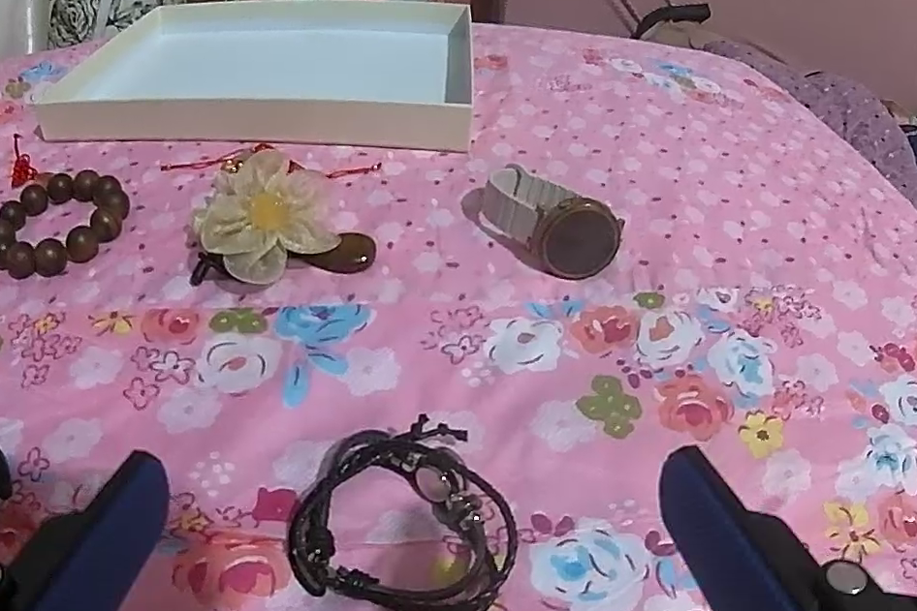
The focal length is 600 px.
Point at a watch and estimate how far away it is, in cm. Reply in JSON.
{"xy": [573, 232], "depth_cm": 28.6}
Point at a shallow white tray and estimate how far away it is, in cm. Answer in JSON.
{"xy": [261, 71], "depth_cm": 48.0}
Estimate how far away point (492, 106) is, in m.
0.434
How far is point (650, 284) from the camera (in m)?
0.288
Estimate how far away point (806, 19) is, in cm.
113.6
